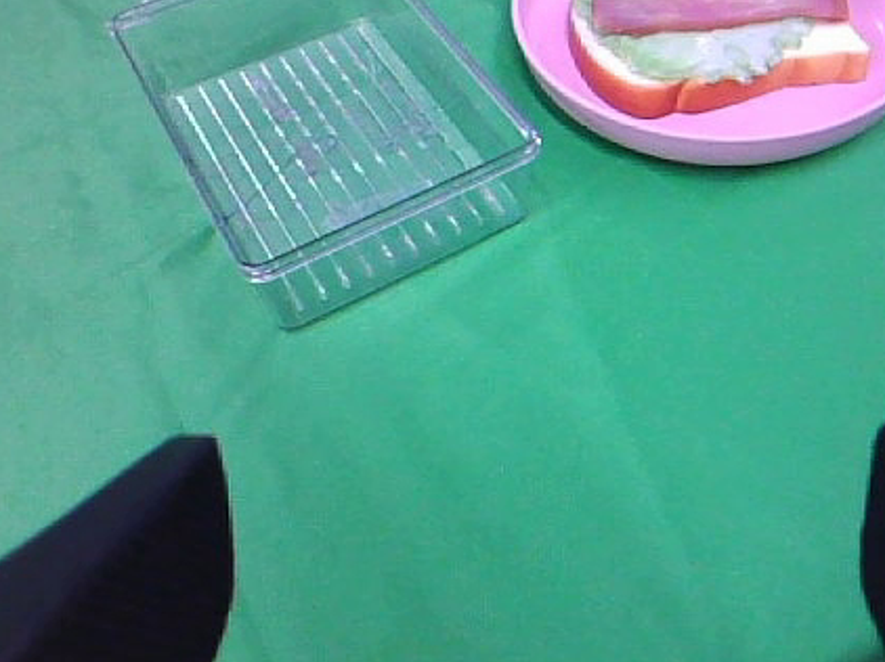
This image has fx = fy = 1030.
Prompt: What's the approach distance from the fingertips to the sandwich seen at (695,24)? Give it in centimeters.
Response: 41 cm or so.

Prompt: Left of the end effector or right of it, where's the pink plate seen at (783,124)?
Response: That's right.

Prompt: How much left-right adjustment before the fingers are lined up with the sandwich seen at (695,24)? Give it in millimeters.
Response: Looks like 81 mm right.

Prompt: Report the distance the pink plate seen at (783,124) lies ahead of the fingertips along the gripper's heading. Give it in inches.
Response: Close to 15 in.

